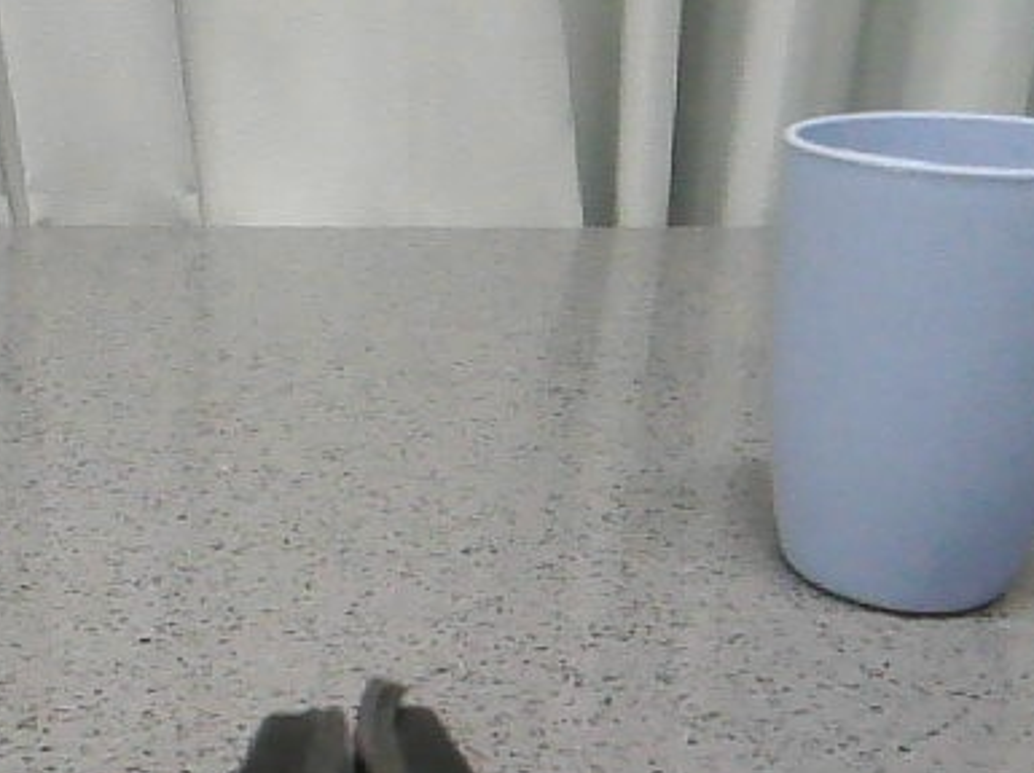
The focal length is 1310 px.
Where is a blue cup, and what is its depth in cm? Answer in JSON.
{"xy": [960, 358], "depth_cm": 27.2}
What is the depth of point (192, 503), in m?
0.37
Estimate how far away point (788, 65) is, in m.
0.66
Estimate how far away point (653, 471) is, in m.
0.39
